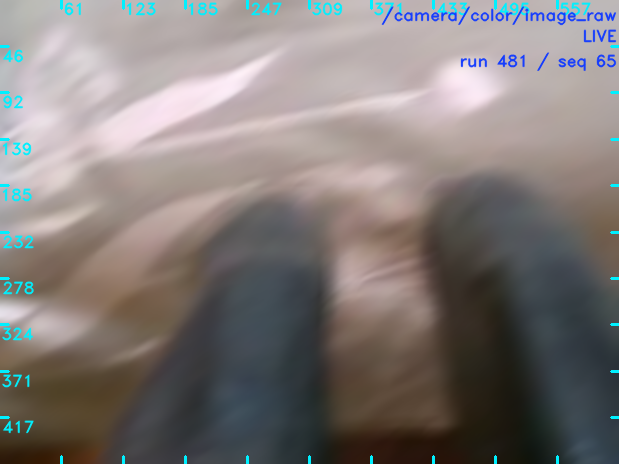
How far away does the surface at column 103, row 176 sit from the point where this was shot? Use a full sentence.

Looking through the camera, the surface at column 103, row 176 is about 11.6 inches away.

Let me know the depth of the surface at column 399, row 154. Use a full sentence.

The camera is separated from the surface at column 399, row 154 by 11.4 inches.

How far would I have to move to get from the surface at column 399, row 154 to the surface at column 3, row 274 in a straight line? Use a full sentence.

distance from the surface at column 399, row 154 to the surface at column 3, row 274 is roughly 5.8 inches

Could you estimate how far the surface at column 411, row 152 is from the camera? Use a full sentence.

The scene depth at the surface at column 411, row 152 is 11.4 inches.

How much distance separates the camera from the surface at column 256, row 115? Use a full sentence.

From the lens, the surface at column 256, row 115 is about 11.6 inches away.

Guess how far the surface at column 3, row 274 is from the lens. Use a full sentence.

The z-distance from the camera to the surface at column 3, row 274 is 11.6 inches.

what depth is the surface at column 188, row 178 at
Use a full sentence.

From the viewpoint of this photo, the surface at column 188, row 178 is 11.6 inches away.

